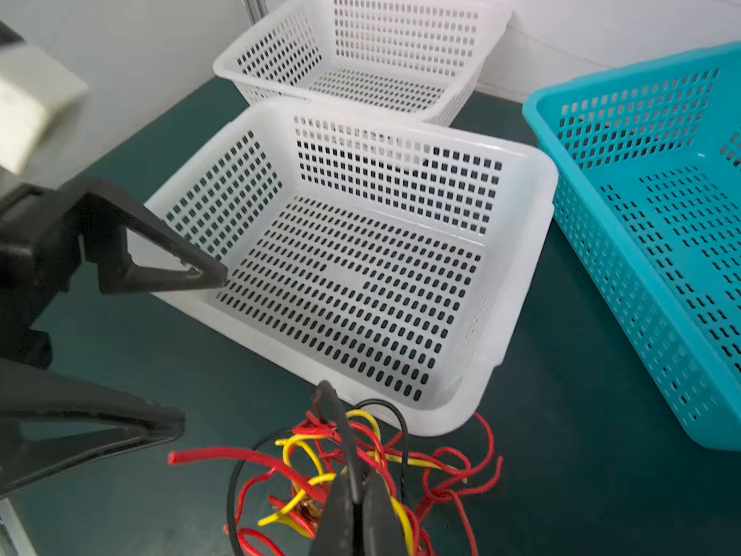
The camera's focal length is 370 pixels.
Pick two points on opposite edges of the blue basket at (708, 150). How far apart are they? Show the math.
True size ≈ 35.8 cm
Edge pixels: (696, 51), (696, 441)
Size in pixels = 441 - 51 = 390 px
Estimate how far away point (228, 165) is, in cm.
42.4
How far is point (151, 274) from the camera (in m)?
0.22
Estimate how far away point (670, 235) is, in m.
0.40
